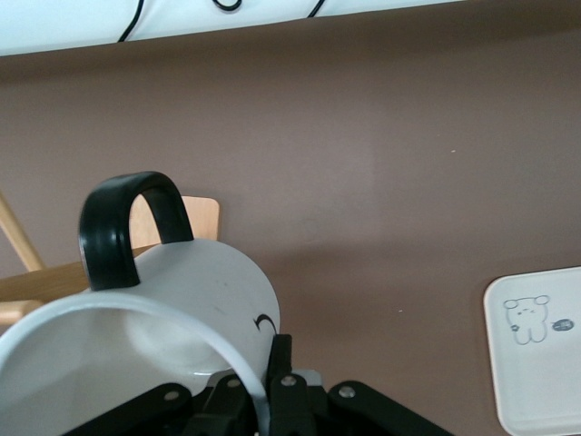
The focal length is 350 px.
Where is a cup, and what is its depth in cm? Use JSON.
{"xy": [184, 313], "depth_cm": 10.2}
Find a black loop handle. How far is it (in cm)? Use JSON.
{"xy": [103, 227], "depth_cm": 10.6}
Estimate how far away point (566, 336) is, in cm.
46.7
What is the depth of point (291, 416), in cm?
9.2
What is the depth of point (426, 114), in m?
0.46
